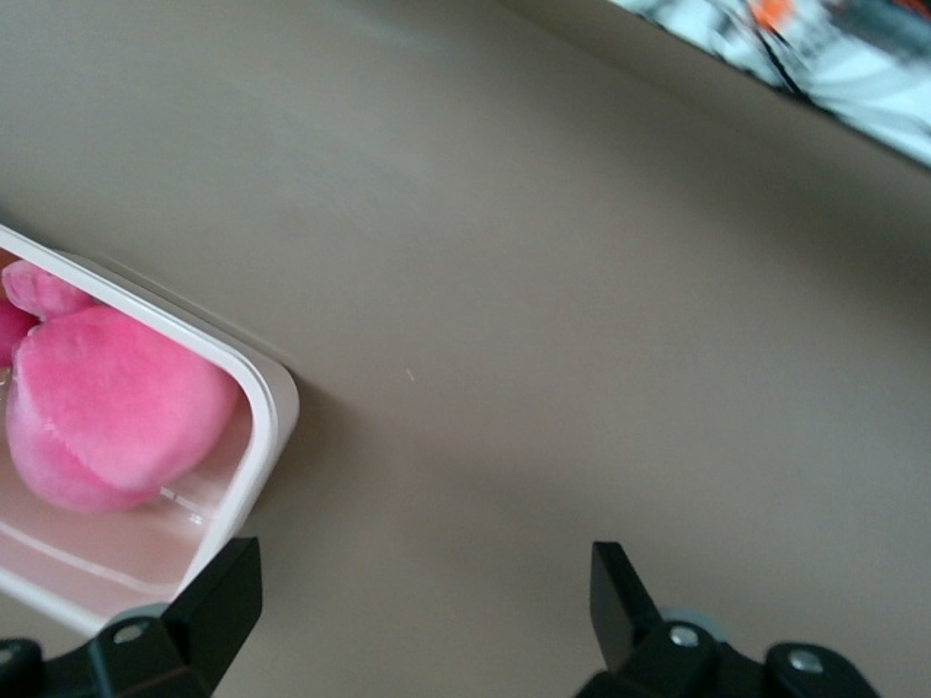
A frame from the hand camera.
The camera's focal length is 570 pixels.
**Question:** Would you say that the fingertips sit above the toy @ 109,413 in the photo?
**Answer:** No

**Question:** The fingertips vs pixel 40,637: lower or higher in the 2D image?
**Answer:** Higher

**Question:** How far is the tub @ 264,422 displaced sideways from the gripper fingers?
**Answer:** Left 5.0 in

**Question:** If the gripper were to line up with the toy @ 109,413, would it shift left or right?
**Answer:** Left

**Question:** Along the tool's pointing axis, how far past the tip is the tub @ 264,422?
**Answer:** 8.7 in

